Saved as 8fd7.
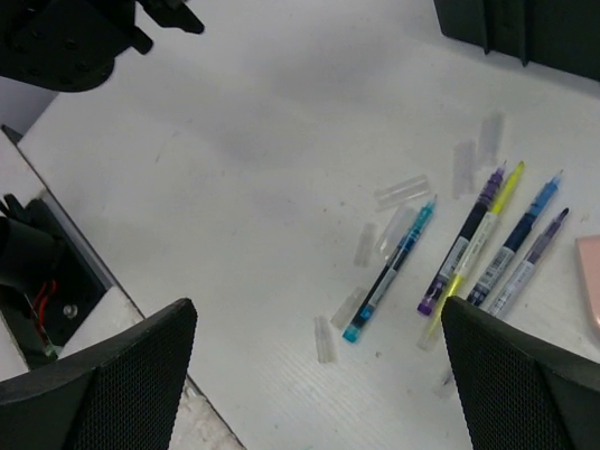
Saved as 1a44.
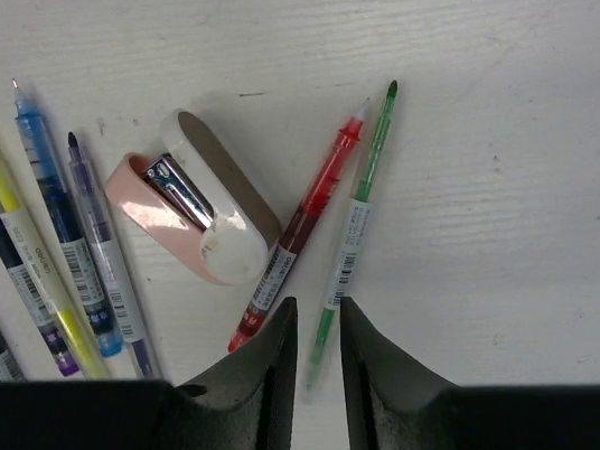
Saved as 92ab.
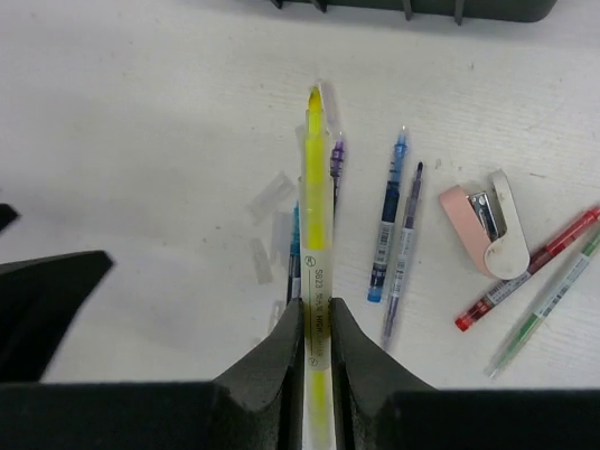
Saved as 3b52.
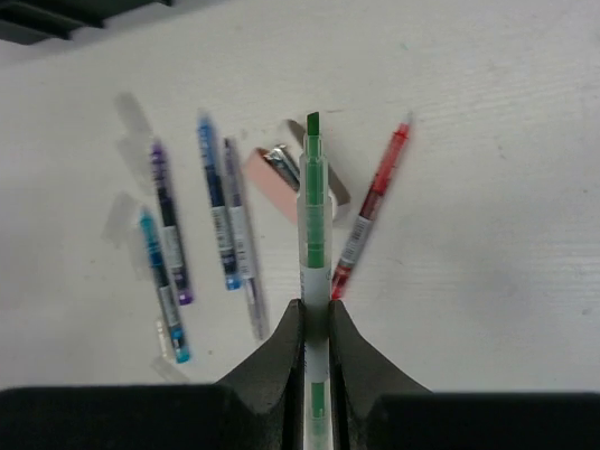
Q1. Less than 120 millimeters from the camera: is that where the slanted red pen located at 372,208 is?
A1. No.

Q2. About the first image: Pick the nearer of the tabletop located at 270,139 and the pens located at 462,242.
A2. The nearer to the camera, of the tabletop located at 270,139 and the pens located at 462,242, is the pens.

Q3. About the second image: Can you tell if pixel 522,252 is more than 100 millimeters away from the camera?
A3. Yes.

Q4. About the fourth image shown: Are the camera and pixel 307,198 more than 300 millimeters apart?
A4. No.

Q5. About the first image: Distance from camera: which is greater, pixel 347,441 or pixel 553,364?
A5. Depth comparison of pixel 347,441 and pixel 553,364: the farther is pixel 347,441.

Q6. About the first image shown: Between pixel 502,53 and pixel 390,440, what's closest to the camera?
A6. Of pixel 502,53 and pixel 390,440, the shallower in depth is pixel 390,440.

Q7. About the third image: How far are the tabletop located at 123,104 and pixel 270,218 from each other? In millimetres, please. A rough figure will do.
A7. The estimated distance from pixel 270,218 to the tabletop located at 123,104 is 154 millimeters.

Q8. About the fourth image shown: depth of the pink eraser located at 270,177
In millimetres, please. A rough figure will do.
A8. The distance from the camera to the pink eraser located at 270,177 comes out to 262 millimeters.

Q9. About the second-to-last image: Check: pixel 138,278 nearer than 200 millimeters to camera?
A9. No.

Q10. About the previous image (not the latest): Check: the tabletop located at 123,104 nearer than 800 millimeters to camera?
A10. Yes.

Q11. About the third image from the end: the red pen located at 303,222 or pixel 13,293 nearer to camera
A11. Weighing the red pen located at 303,222 against pixel 13,293 for camera distance, the nearer is the red pen located at 303,222.

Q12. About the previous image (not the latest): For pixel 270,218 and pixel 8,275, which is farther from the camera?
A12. Of pixel 270,218 and pixel 8,275, the camera is farther from pixel 270,218.

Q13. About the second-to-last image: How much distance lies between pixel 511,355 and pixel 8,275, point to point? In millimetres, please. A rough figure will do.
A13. The distance from pixel 511,355 to pixel 8,275 is 289 millimeters.

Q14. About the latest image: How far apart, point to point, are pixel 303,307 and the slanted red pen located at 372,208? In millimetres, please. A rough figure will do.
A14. The actual distance between pixel 303,307 and the slanted red pen located at 372,208 is close to 139 millimeters.

